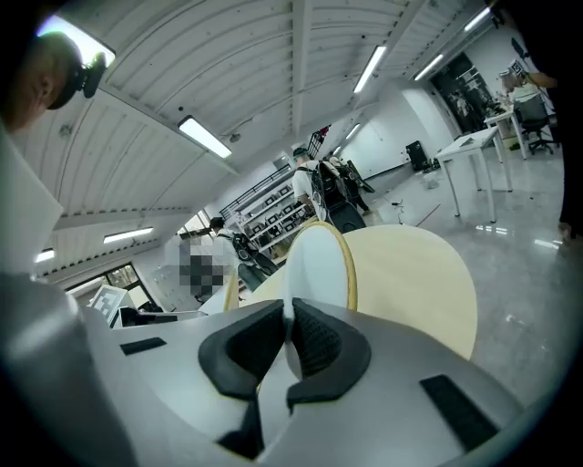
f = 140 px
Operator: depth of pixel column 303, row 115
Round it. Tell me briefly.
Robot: Close to 2.9 m.
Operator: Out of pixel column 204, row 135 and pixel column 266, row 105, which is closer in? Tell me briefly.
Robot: Pixel column 204, row 135, by the look of it.
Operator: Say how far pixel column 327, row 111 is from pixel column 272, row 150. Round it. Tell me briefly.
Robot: Roughly 2.0 m in a straight line.
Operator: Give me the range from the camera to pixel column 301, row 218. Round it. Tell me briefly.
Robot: About 3.6 m.
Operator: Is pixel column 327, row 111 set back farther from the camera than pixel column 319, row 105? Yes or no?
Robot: Yes.
